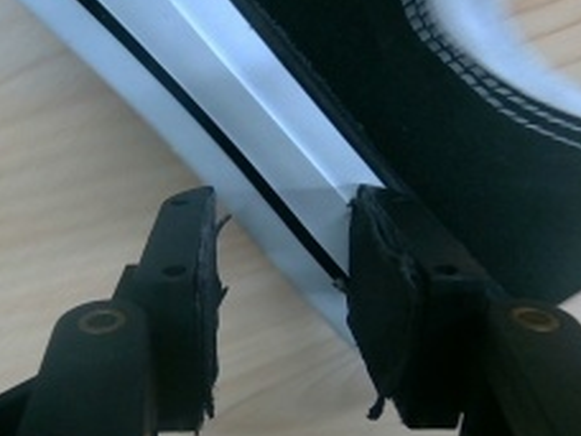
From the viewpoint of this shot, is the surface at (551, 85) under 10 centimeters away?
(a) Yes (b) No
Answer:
b
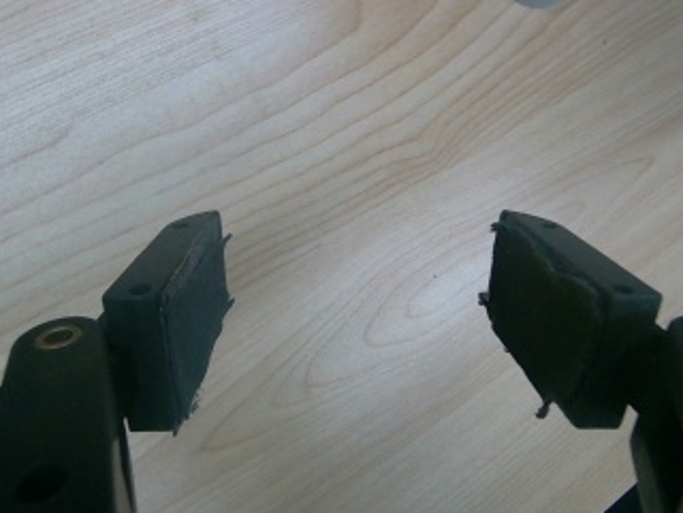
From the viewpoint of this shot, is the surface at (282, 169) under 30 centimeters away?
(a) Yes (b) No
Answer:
a
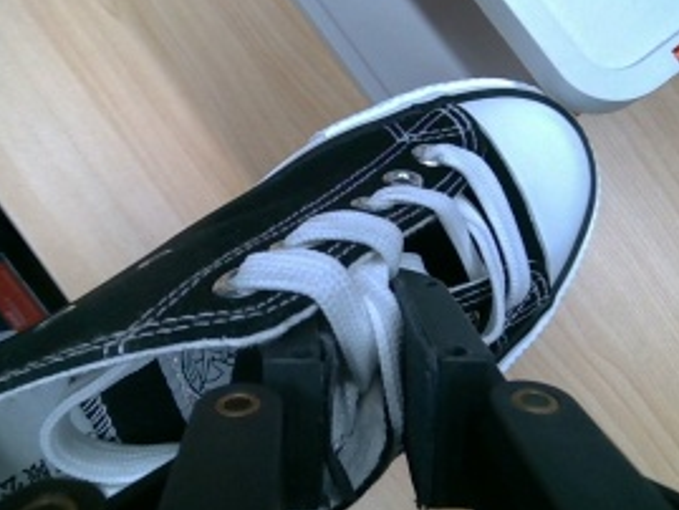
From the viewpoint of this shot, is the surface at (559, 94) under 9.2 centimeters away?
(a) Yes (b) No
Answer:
b
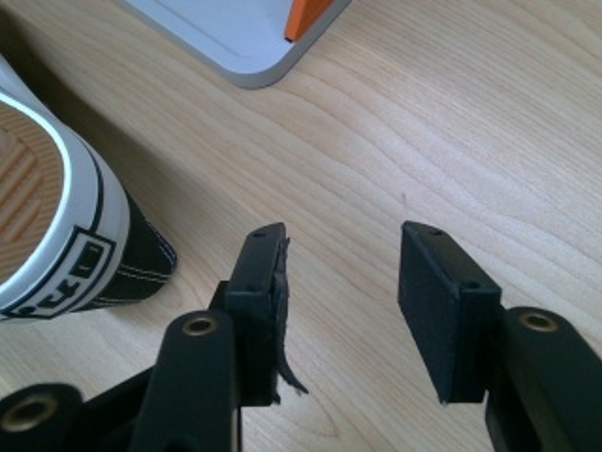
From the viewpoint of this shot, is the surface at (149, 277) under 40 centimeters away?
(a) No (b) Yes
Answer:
b
